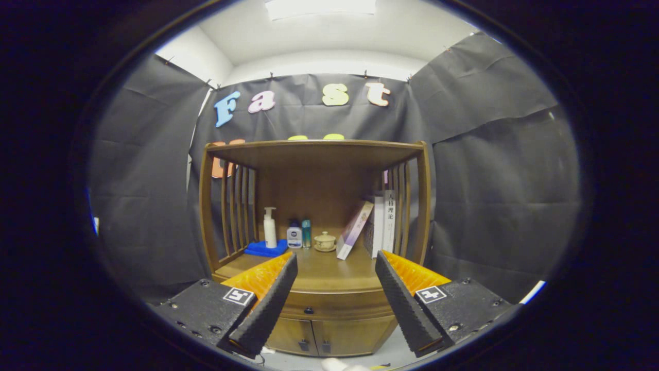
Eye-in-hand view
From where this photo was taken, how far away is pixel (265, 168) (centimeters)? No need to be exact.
The depth of pixel (265, 168) is 64 centimeters.

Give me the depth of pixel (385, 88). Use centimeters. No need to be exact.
Looking through the camera, pixel (385, 88) is about 113 centimeters away.

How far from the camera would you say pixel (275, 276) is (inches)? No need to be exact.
Pixel (275, 276) appears at a camera distance of 4 inches.

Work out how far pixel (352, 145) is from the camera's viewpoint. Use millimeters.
The z-distance from the camera to pixel (352, 145) is 349 millimeters.

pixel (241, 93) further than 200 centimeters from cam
Nope.

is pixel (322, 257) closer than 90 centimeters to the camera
Yep.

